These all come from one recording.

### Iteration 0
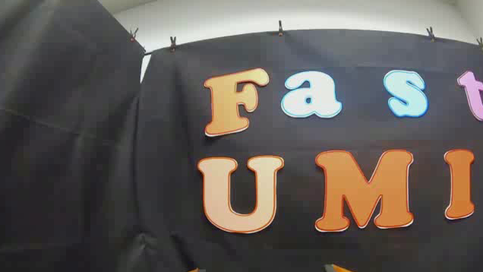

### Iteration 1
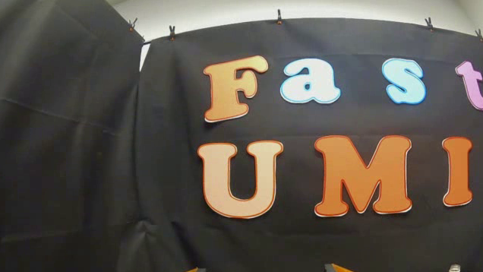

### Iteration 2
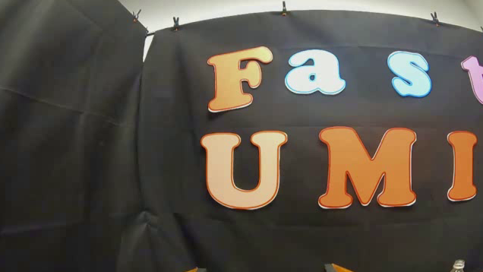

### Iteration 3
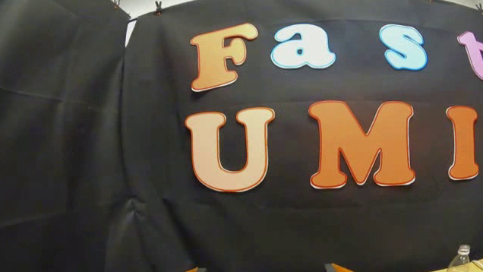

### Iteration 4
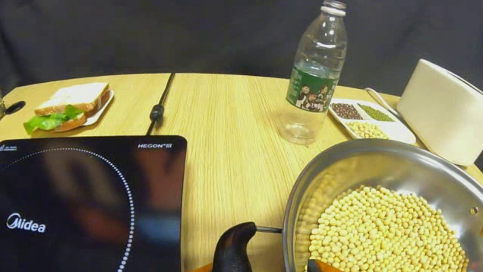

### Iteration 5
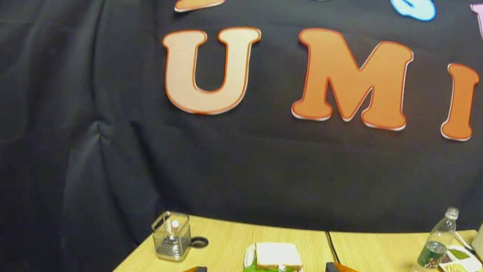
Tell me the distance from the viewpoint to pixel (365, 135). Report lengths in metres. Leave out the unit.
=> 0.677
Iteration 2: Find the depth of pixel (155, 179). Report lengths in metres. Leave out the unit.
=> 0.918
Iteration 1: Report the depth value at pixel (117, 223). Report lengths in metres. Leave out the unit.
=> 0.734
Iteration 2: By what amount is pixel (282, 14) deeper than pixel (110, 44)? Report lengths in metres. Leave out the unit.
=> 0.232
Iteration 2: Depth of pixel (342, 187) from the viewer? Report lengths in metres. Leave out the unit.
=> 0.760
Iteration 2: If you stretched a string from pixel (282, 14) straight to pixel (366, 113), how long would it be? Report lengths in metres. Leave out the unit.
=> 0.664
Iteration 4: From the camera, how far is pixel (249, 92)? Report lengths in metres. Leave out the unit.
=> 0.479
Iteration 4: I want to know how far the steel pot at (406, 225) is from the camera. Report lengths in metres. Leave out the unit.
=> 0.198
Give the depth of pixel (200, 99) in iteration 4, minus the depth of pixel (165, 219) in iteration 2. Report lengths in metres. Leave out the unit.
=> -0.463
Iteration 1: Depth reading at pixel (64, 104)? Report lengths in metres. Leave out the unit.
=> 0.587
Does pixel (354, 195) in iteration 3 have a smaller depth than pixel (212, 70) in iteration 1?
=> yes
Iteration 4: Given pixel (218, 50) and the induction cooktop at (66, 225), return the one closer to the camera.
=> induction cooktop at (66, 225)
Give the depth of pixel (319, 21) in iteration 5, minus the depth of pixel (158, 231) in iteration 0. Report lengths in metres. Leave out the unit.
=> -0.215
